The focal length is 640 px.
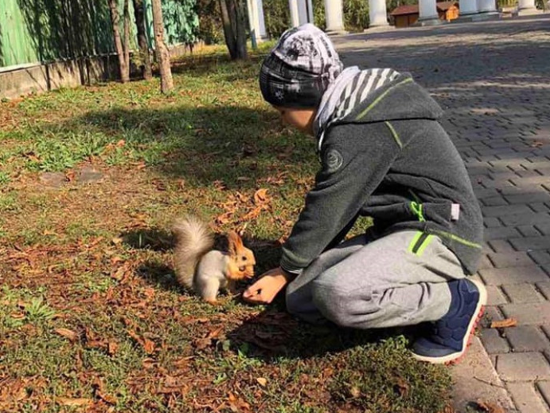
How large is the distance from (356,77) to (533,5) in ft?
126

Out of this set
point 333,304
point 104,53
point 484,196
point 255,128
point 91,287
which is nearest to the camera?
point 333,304

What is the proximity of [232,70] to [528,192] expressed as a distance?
8.79 meters

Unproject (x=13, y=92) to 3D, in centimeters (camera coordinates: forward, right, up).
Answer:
(964, -395, 173)

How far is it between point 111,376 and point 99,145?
401 cm

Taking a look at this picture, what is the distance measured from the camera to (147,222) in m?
4.32

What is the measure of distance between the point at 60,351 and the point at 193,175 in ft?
8.73

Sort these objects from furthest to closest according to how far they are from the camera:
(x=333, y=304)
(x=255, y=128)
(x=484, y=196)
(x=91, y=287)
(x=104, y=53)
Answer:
(x=104, y=53)
(x=255, y=128)
(x=484, y=196)
(x=91, y=287)
(x=333, y=304)

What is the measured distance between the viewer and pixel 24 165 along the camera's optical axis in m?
5.70

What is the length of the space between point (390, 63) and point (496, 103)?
703cm

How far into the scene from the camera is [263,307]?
307 centimetres

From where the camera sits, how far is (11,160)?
588 centimetres

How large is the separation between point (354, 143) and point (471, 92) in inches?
293

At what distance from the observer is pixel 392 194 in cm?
254

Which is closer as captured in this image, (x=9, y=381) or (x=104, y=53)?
(x=9, y=381)

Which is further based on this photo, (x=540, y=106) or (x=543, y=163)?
(x=540, y=106)

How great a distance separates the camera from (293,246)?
261cm

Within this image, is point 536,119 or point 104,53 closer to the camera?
point 536,119

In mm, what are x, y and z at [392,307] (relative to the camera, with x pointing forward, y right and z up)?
(2388, 443, -378)

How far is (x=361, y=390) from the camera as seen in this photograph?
2408 mm

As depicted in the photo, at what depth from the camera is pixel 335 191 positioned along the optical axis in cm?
244

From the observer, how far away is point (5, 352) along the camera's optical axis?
281 centimetres

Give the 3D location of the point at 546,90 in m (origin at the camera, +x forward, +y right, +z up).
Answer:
(8.62, 3.69, 1.57)
